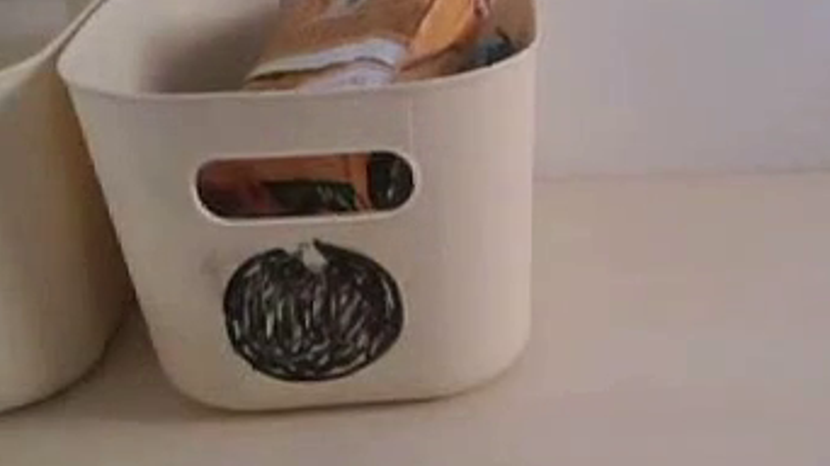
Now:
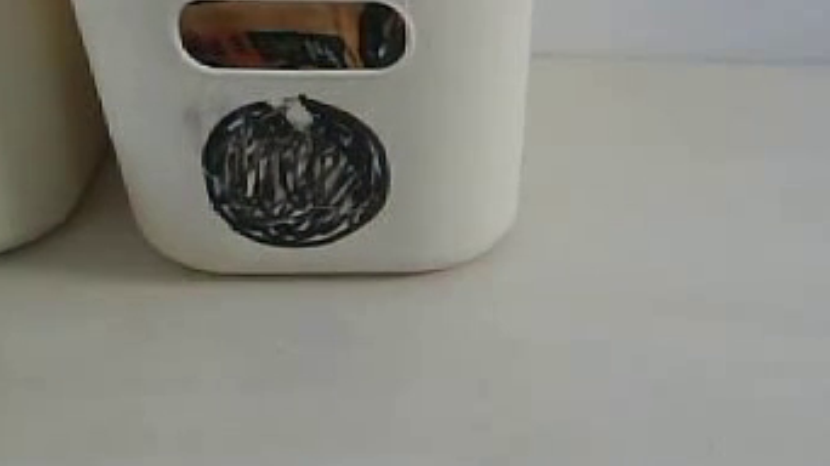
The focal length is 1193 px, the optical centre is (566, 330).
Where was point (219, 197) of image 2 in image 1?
[240, 339]
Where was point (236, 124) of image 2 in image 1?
[253, 271]
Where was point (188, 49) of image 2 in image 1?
[206, 203]
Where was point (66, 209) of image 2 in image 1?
[92, 359]
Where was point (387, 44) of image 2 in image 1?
[394, 187]
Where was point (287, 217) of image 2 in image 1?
[306, 353]
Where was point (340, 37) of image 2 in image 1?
[350, 183]
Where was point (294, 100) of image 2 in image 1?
[309, 245]
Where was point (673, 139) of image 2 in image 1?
[678, 254]
